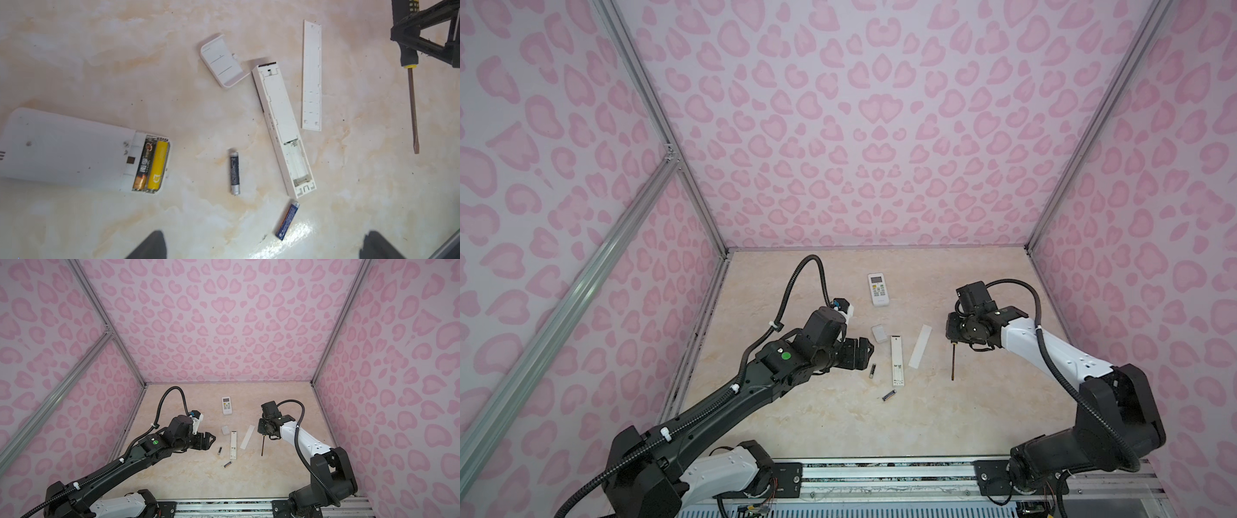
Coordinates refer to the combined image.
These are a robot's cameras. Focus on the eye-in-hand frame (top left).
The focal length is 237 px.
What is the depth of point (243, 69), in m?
0.298
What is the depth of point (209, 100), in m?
0.275
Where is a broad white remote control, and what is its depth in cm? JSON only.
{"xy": [61, 147], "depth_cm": 21.0}
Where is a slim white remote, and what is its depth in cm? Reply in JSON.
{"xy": [281, 125], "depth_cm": 27.6}
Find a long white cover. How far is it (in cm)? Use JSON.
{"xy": [311, 73], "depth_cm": 33.3}
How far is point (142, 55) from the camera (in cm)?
25.7
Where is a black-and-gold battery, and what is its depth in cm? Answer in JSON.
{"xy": [142, 167], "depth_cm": 22.6}
